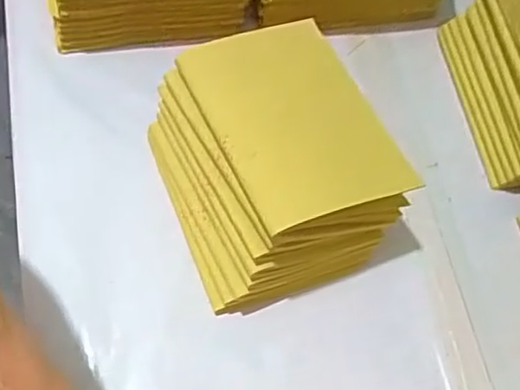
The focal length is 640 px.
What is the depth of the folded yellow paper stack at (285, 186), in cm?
46.9
